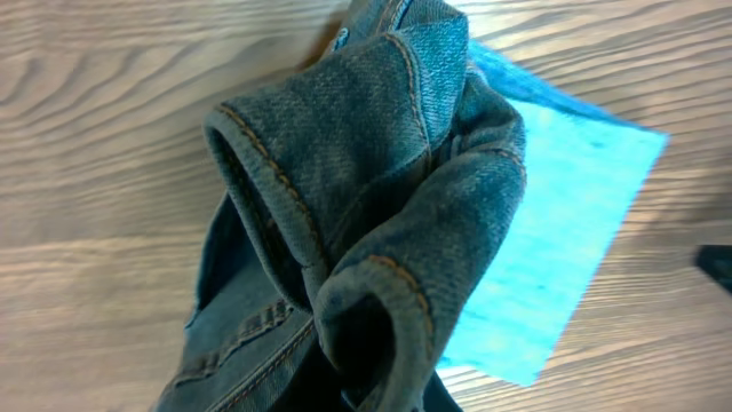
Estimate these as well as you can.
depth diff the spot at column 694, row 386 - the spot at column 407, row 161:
0.254 m
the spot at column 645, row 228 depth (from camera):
0.302 m
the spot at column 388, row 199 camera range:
0.116 m
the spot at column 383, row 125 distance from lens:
0.114 m
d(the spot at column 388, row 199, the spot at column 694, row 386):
0.453 m
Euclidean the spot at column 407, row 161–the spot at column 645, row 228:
0.285 m
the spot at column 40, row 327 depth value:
0.292 m
